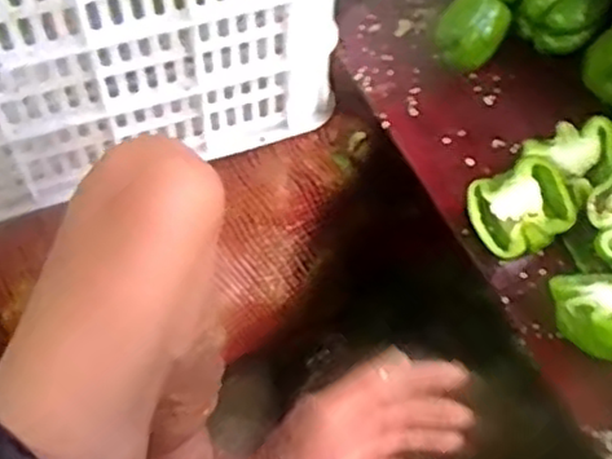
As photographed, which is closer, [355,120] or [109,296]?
[109,296]

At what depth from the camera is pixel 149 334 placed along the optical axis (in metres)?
0.482

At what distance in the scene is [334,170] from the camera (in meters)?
0.755

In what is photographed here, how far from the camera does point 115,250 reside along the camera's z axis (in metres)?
0.462

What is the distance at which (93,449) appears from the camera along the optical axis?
0.476 metres

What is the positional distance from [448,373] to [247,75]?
0.311 meters

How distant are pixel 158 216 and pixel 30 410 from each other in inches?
5.32

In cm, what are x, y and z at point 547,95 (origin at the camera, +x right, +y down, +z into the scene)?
(21.9, -12.2, 69.8)

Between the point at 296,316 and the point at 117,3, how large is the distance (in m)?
0.418

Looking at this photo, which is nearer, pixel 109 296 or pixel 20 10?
pixel 109 296

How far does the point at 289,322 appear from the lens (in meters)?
0.866

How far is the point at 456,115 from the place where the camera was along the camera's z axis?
2.308 feet

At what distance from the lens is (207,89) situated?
660 mm

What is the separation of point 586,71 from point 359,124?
8.40 inches

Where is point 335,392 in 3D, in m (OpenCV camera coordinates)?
(0.017, 0.095, 0.456)

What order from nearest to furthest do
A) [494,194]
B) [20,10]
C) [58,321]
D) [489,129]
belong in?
[58,321]
[20,10]
[494,194]
[489,129]

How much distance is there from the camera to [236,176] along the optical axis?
2.499 ft

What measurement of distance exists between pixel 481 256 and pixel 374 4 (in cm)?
28.5

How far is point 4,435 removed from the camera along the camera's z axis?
1.511ft

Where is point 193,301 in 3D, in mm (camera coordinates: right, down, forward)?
(-72, 47, 505)

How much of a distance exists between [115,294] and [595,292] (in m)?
0.358

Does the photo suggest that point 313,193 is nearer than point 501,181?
No

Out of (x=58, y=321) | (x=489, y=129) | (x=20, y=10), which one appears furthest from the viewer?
(x=489, y=129)
